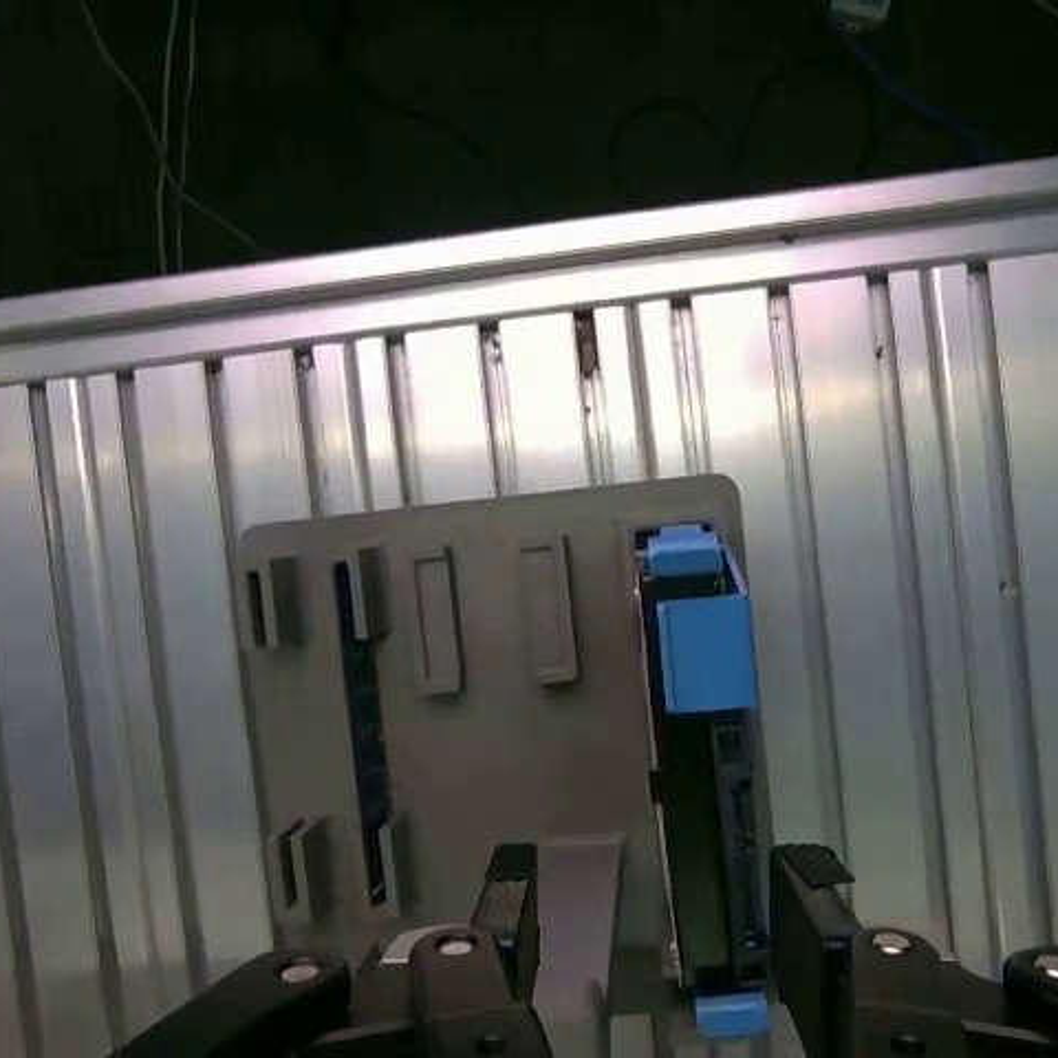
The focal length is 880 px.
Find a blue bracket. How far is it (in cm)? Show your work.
Position in the image: (737, 1015)
Edge pixels: (698, 1019), (768, 1011)
Apparent size = sqrt((768 - 698)^2 + (1019 - 1011)^2) = 70 px
Actual size ≈ 1.6 cm
Depth = focal length * actual size / apparent size = 880 * 1.6 / 70 = 20.1 cm
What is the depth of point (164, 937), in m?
0.378
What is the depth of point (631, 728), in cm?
35.3
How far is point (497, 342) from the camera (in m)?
0.369
